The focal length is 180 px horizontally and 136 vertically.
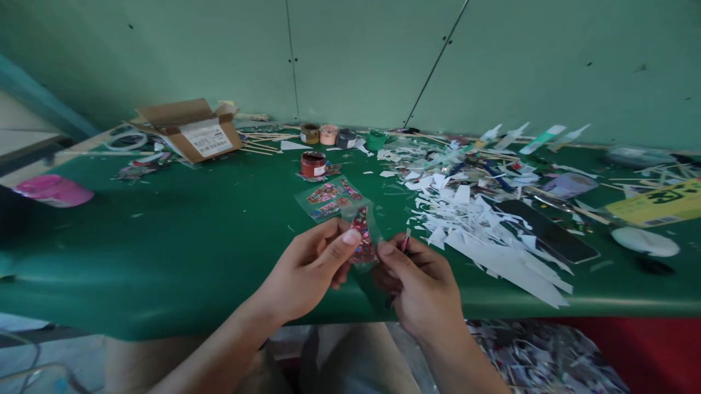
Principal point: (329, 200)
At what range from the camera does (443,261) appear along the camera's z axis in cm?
16.3

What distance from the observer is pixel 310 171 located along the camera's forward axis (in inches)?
15.33

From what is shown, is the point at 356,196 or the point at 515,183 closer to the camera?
the point at 356,196

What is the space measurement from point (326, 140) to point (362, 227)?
43.6 centimetres

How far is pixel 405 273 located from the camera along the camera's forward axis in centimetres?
14.4

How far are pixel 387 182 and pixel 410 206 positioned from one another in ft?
0.29

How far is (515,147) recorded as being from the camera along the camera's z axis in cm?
61.7

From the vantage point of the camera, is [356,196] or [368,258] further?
[356,196]

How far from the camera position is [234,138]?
426mm

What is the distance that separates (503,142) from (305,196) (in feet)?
2.17

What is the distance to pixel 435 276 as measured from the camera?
15.1cm

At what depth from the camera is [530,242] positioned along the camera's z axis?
294 millimetres

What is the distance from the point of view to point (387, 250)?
16.1 cm

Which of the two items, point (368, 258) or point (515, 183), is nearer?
point (368, 258)

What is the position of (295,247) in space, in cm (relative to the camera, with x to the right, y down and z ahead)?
(-3.0, 5.5, 15.5)

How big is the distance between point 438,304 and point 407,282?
0.03 m

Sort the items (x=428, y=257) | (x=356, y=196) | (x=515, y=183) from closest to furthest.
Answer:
(x=428, y=257) < (x=356, y=196) < (x=515, y=183)

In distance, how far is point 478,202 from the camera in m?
0.37

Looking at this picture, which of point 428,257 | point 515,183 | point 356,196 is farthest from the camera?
point 515,183

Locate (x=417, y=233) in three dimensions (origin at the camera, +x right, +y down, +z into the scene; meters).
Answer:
(0.152, 0.075, 0.307)

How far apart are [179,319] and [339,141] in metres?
0.56

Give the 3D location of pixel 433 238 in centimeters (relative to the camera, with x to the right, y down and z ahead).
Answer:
(17.4, 8.6, 29.8)

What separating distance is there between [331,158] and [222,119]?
266 millimetres
